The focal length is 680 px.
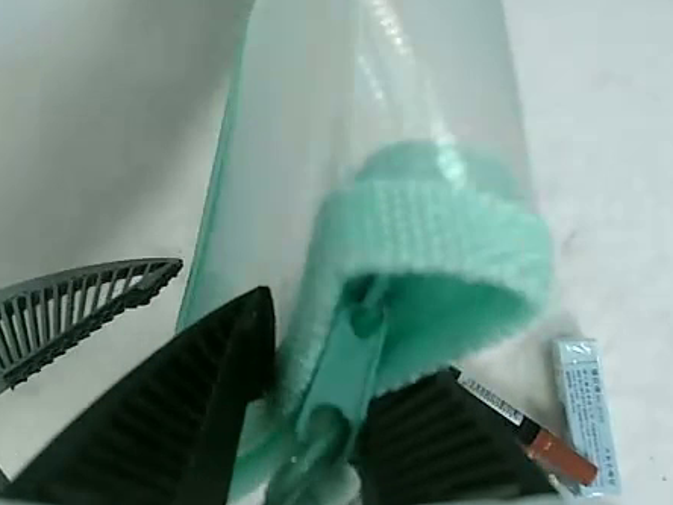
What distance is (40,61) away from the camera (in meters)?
0.262

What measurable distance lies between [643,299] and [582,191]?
0.047 meters

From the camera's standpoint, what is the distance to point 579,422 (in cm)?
25.8

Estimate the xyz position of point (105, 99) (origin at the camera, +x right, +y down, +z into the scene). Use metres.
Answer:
(-0.090, -0.060, 0.263)

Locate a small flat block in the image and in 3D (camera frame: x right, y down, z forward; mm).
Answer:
(582, 408), at (90, 57, 257)

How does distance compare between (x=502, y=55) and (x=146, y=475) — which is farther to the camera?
(x=502, y=55)

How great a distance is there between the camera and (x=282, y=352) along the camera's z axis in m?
0.125

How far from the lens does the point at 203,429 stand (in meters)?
0.097

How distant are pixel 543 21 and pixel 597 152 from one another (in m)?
0.054

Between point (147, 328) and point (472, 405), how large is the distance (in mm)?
190

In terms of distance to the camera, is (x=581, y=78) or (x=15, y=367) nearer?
(x=15, y=367)

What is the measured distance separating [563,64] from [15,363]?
0.215 metres

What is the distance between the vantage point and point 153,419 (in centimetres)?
9.7

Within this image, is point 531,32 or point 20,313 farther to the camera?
point 531,32

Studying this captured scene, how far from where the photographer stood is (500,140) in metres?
0.255

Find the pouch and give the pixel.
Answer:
(381, 78)

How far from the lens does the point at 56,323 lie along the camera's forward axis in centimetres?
19.7

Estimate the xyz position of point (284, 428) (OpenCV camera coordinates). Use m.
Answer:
(-0.009, 0.032, 0.125)

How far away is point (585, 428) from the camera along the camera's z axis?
0.849 feet
